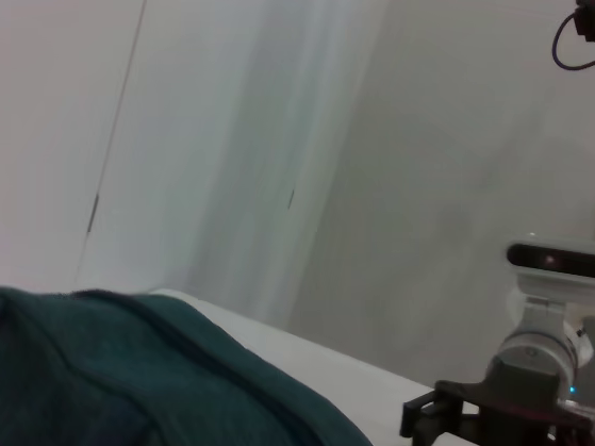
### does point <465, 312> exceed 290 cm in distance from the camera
Nope.

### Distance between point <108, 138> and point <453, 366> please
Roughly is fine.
The actual distance between point <108, 138> and point <453, 366> is close to 131 cm.

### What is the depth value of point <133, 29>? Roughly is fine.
The depth of point <133, 29> is 65 cm.

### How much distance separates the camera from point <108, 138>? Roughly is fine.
The estimated depth of point <108, 138> from the camera is 67 cm.

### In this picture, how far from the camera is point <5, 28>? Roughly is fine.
Point <5, 28> has a depth from the camera of 50 cm.

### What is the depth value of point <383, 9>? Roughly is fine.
Along the camera's viewing axis, point <383, 9> is 158 cm out.

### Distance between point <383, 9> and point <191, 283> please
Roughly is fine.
The vector from point <383, 9> to point <191, 283> has a length of 91 cm.

